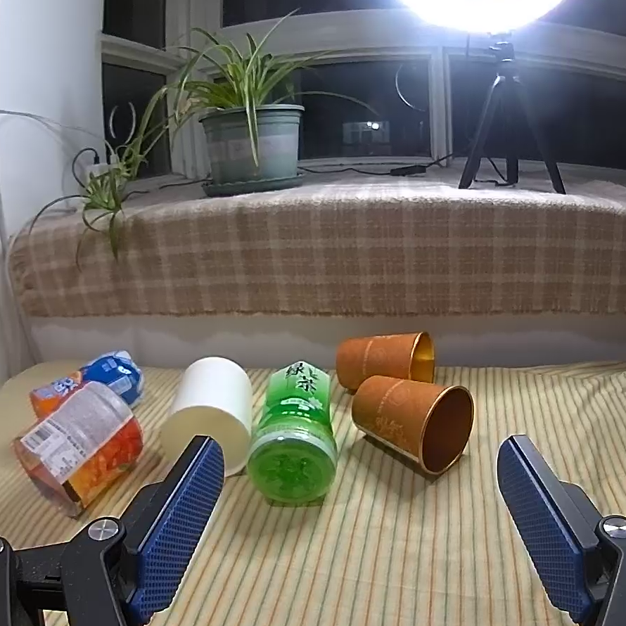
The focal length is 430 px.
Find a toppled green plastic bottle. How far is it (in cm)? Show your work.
Pixel: (295, 430)
Opposite edges: (255, 428), (334, 437)
Apparent size = √((334 − 255)² + (437 − 428)²) = 80 px
True size ≈ 5.6 cm
Depth = focal length × true size / apparent size = 430 × 5.6 / 80 = 30.1 cm
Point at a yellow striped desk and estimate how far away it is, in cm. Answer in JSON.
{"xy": [405, 598], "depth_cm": 22.3}
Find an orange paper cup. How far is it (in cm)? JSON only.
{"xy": [416, 422], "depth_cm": 30.6}
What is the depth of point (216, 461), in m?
0.113
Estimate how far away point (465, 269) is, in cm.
45.3
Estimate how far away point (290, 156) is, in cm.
56.0
